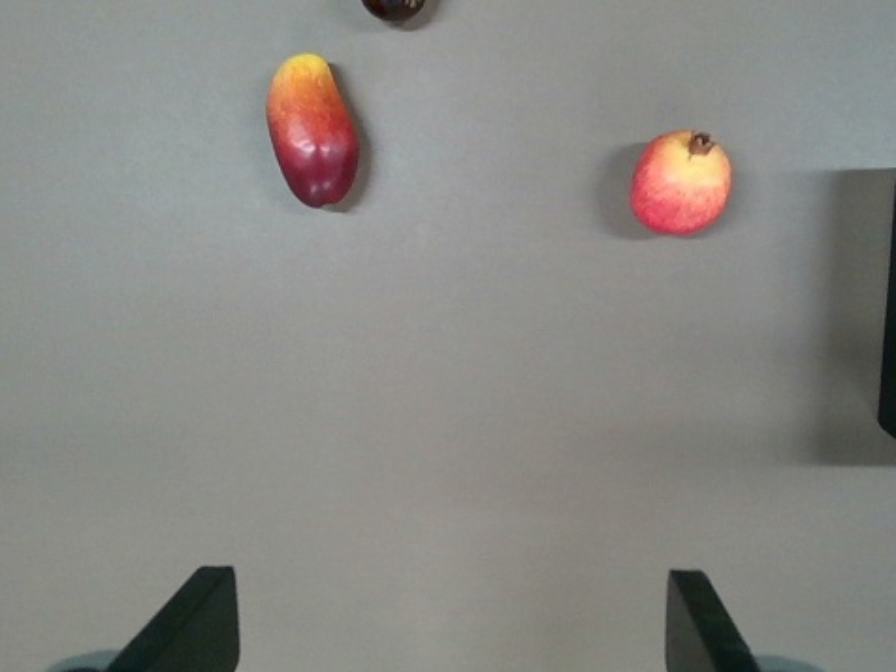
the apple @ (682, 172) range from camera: 21 inches
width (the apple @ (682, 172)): 3 inches
